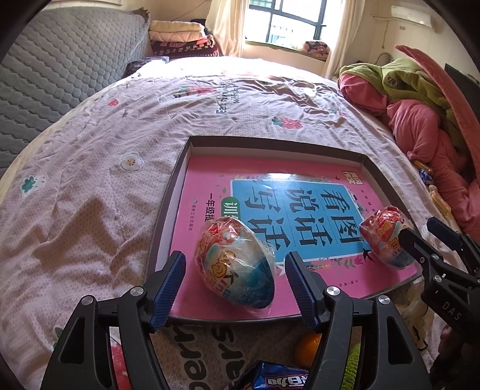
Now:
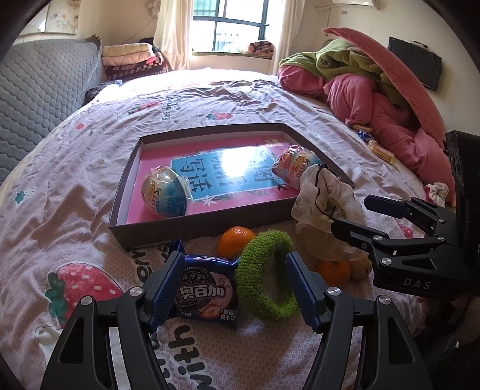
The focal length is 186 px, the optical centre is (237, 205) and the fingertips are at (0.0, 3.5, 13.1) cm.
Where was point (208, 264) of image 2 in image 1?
[290, 389]
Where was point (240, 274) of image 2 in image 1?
out of view
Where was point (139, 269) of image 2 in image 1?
[187, 365]
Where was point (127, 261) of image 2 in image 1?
[169, 349]
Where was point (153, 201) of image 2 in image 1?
[220, 287]
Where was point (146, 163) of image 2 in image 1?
[195, 177]
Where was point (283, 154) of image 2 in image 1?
[383, 220]
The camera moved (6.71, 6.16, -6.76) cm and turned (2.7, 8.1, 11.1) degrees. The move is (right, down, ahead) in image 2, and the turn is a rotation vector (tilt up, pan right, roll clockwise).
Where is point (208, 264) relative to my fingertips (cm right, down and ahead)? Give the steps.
Match in image 1: (290, 389)
Lens distortion: too large to triangulate
Depth ≈ 13.0 cm
Right of the camera ≈ -2.1 cm
Down from the camera ≈ 4.3 cm
Offset = (right, down, depth) - fingertips = (-2.1, 4.3, 13.0) - (0.0, 3.5, 13.1) = (-2.1, 0.8, -0.1) cm
Between the fingers? maybe
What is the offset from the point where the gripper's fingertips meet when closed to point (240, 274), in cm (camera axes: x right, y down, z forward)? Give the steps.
Match in image 1: out of view, so can't triangulate
Depth ≈ 12.0 cm
Right of the camera ≈ 0.2 cm
Down from the camera ≈ 4.7 cm
Offset = (right, down, depth) - fingertips = (0.2, 4.7, 12.0) - (0.0, 3.5, 13.1) = (0.2, 1.2, -1.1) cm
Between the fingers? yes
